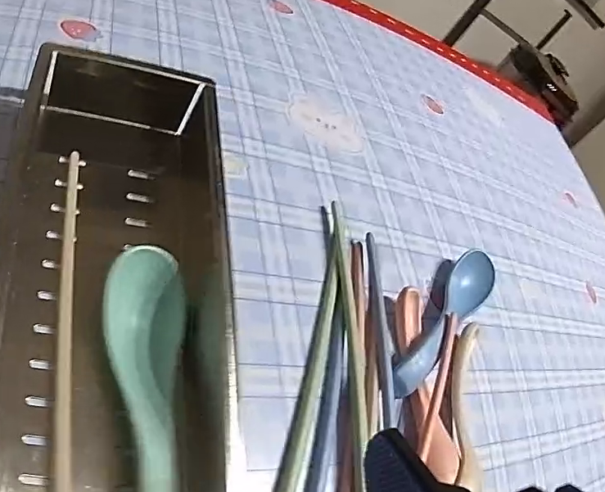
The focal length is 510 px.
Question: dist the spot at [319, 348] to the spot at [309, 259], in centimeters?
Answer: Estimated: 5.6cm.

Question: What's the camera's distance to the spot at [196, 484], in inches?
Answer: Roughly 6.6in from the viewpoint.

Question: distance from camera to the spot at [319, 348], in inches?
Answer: The depth is 10.1in.

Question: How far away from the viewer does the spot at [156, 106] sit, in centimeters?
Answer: Around 26.7cm.

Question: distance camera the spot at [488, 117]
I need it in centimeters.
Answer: Approximately 59.0cm.

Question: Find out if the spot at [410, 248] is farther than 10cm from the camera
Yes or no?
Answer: Yes

